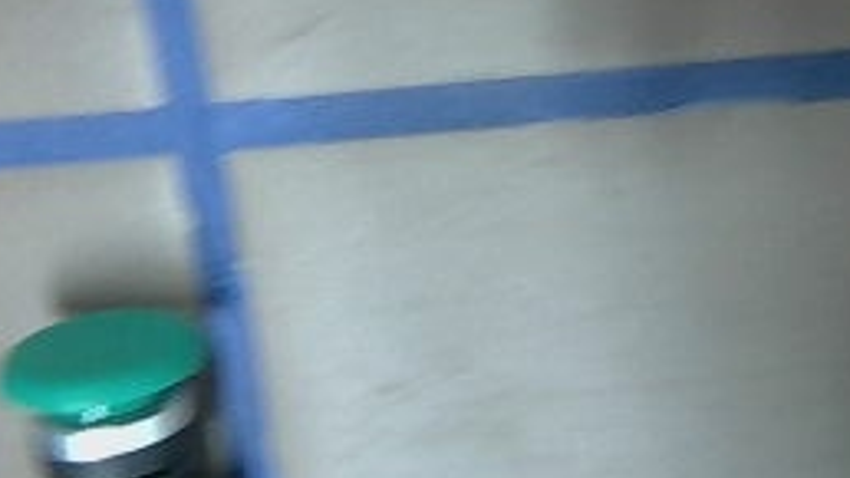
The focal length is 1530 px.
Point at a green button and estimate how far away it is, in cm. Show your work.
Position in the image: (93, 370)
Edges: (1, 384), (205, 350)
Size in pixels = sqrt((205 - 1)^2 + (384 - 350)^2) = 207 px
Real size ≈ 3.7 cm
Distance = focal length * real size / size in pixels = 1530 * 3.7 / 207 = 27.3 cm
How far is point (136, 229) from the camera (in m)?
0.292
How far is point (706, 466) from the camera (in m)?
0.299
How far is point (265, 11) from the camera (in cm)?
28.2
